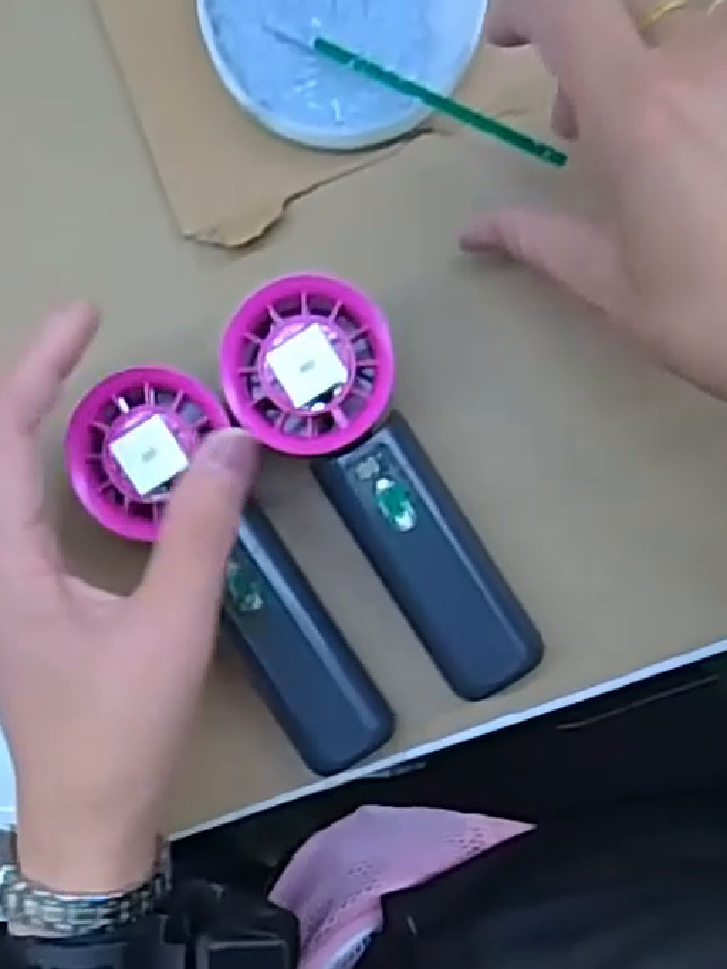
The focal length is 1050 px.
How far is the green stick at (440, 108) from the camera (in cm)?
36.6
